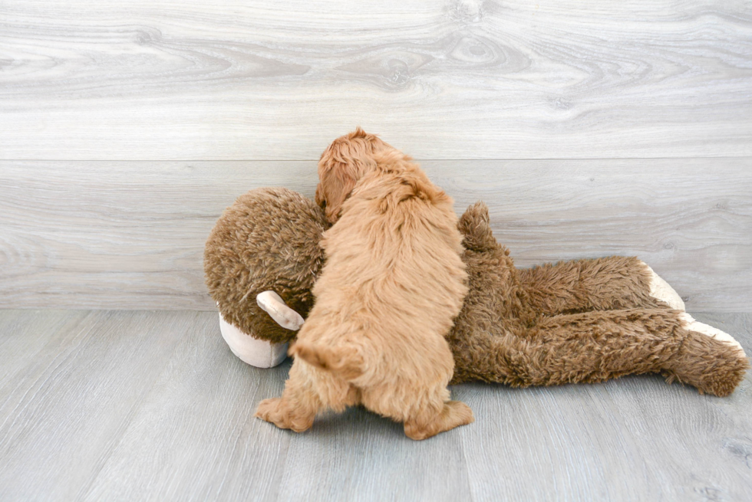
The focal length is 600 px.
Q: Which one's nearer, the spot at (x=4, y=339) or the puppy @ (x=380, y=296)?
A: The puppy @ (x=380, y=296), by the look of it.
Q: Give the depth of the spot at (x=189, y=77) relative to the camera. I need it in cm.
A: The spot at (x=189, y=77) sits about 79.7 cm away.
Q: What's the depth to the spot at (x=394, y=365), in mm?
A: Estimated at 601 mm.
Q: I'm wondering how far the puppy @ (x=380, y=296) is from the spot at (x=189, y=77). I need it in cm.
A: ~41.7 cm
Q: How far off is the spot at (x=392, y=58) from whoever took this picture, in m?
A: Close to 0.785 m.
